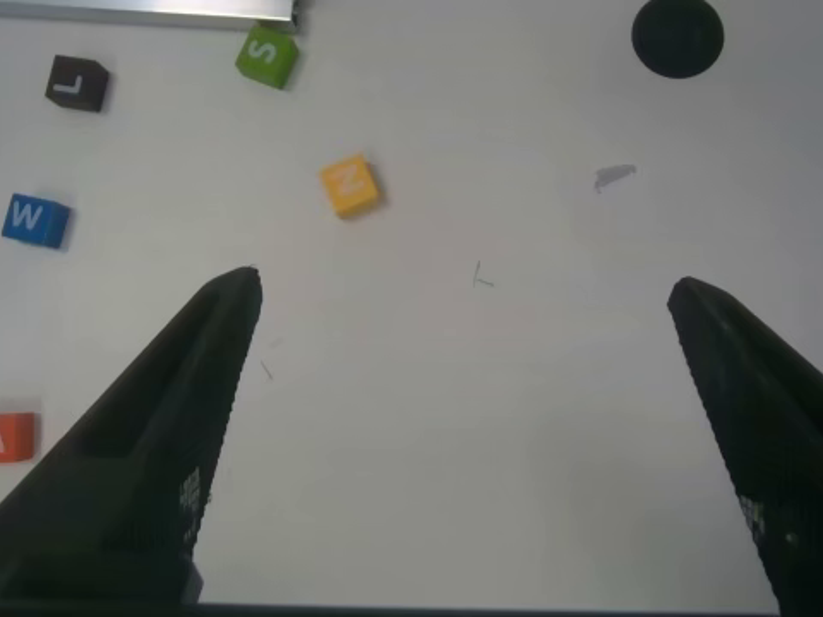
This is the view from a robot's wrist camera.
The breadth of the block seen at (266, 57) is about 3 centimetres.
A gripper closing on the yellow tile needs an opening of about 3 centimetres.
